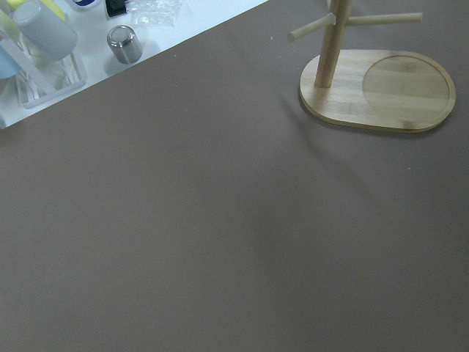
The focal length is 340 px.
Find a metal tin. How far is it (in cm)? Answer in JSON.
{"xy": [124, 44], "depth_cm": 65.9}
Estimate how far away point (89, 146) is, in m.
0.513
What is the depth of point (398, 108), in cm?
48.2
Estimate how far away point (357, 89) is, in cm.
50.0
